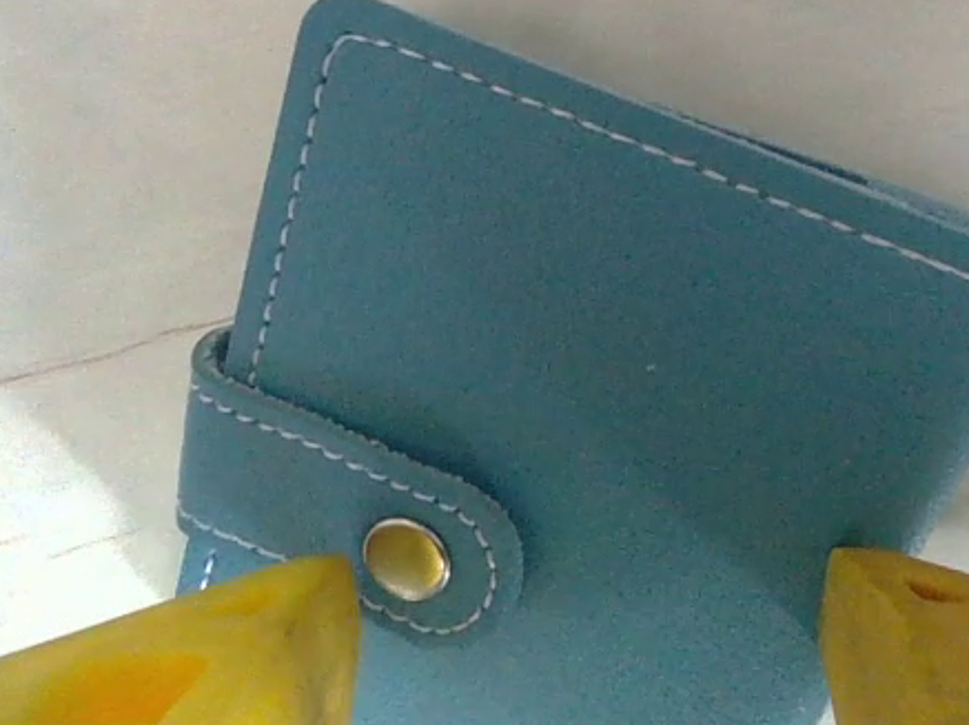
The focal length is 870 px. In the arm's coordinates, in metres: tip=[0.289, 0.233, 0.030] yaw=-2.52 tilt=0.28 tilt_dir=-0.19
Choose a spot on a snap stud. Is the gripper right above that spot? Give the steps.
Snap stud: pixel (406, 557)
Spot straight below the gripper: (589, 593)
Offset right in the picture ≈ -0.020 m
Offset up in the picture ≈ 0.005 m
Picture right, in the arm's axes = (cos(yaw), sin(yaw)) = (cos(-2.52), sin(-2.52)) = (-0.813, -0.582)
Picture up, in the arm's axes = (-sin(yaw), cos(yaw)) = (0.582, -0.813)
Move = offset right × picture right + offset up × picture up = -0.020 × (-0.813, -0.582) + 0.005 × (0.582, -0.813) = (0.019, 0.008) m
New position = tip + move = (0.289, 0.233) + (0.019, 0.008) = (0.308, 0.241) m
Distance to move = √(0.019² + 0.008²) = 0.021 m
Lined up (within 0.02 m)? 0.021 ≥ 0.02, so no
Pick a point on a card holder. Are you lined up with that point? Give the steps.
Card holder: pixel (628, 338)
Spot straight below the gripper: (589, 593)
Offset right in the picture ≈ 0.004 m
Offset up in the picture ≈ 0.029 m
Picture right, in the arm's axes = (cos(yaw), sin(yaw)) = (cos(-2.52), sin(-2.52)) = (-0.813, -0.582)
Picture up, in the arm's axes = (-sin(yaw), cos(yaw)) = (0.582, -0.813)
Move = offset right × picture right + offset up × picture up = 0.004 × (-0.813, -0.582) + 0.029 × (0.582, -0.813) = (0.014, -0.026) m
New position = tip + move = (0.289, 0.233) + (0.014, -0.026) = (0.303, 0.207) m
Distance to move = √(0.014² + (-0.026)²) = 0.030 m
Lined up (within 0.02 m)? 0.030 ≥ 0.02, so no
